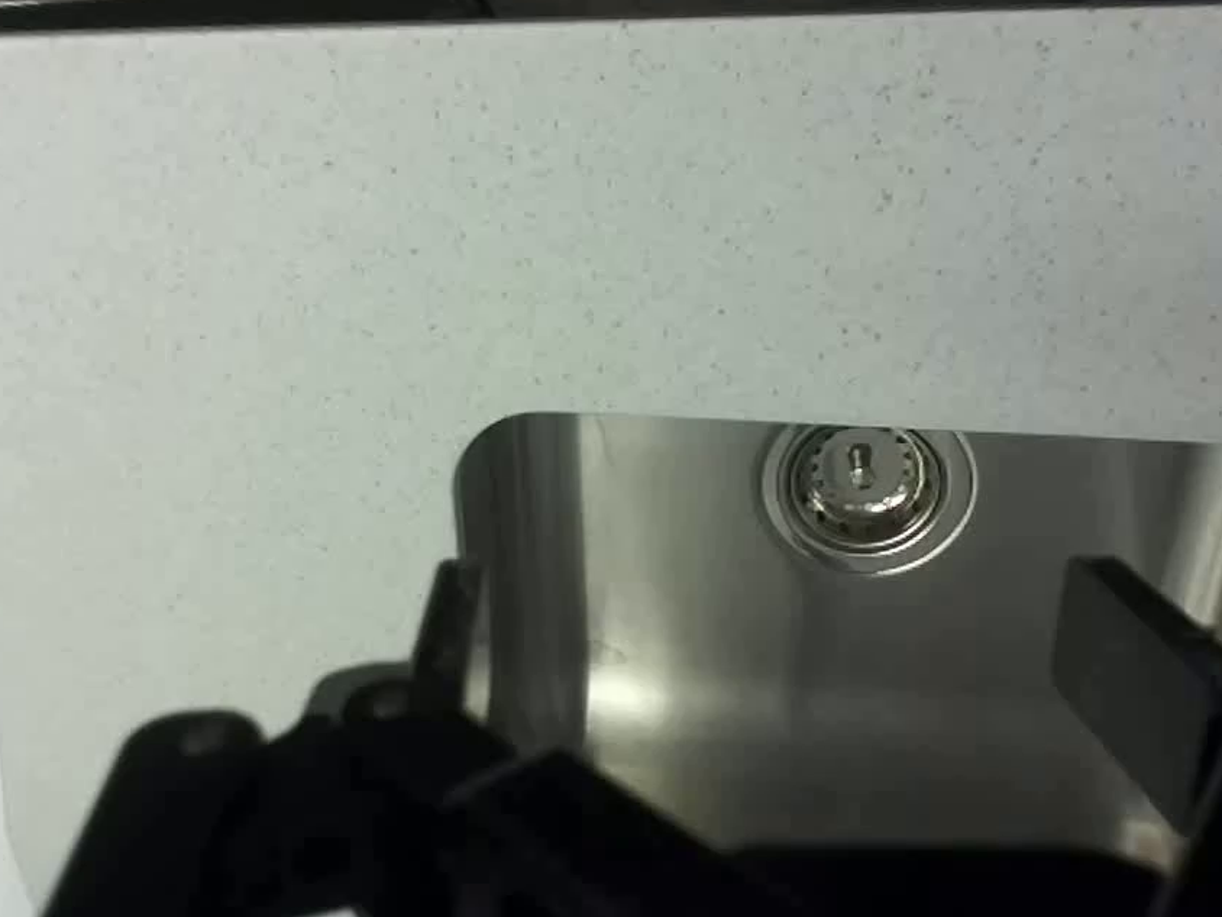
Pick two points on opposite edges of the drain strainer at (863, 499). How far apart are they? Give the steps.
True size ≈ 11.5 cm
Edge pixels: (765, 499), (972, 499)
Size in the image = 972 - 765 = 207 px
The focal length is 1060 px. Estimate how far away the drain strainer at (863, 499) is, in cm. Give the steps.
Distance = focal length × true size / size in the image = 1060 × 11.5 / 207 = 58.9 cm
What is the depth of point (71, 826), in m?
0.629
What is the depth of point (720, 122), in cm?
37.2
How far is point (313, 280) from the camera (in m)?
0.433
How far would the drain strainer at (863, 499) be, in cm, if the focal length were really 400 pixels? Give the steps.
Distance = focal length × true size / size in the image = 400 × 11.5 / 207 = 22.2 cm
